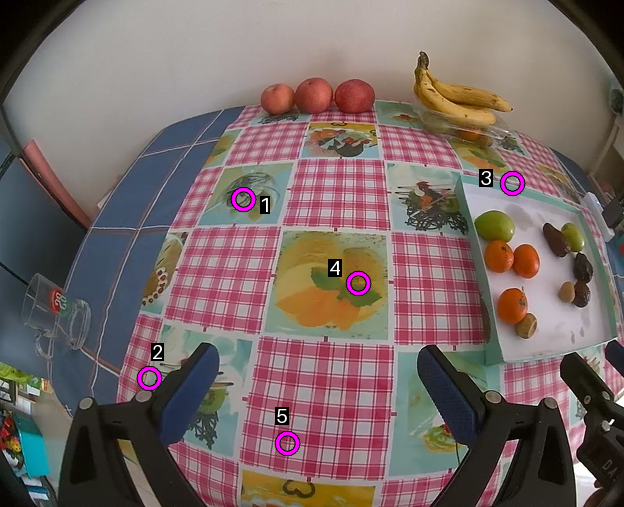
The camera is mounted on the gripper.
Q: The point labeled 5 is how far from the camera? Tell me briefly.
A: 6.5 inches.
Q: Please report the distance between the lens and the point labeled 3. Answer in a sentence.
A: It's 10.6 inches away.
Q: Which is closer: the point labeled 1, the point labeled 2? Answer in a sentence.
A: It's the point labeled 2.
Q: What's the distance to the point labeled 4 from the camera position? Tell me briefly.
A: Roughly 9.1 inches from the viewpoint.
